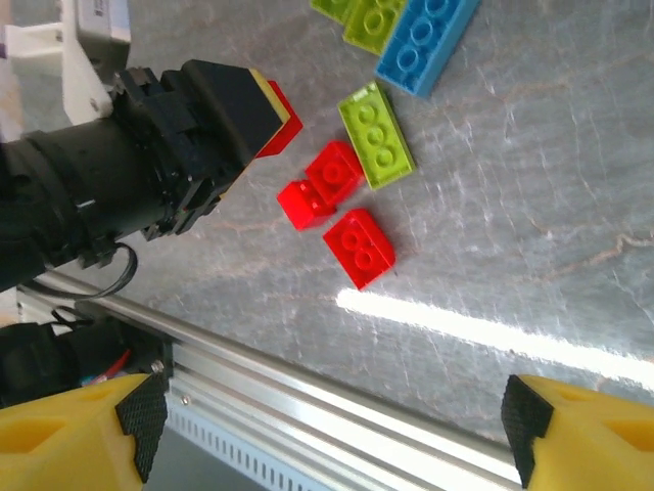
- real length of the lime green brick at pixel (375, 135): 6.4 centimeters
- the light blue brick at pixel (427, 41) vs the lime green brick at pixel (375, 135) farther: the lime green brick
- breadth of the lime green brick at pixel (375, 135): 3.4 centimeters
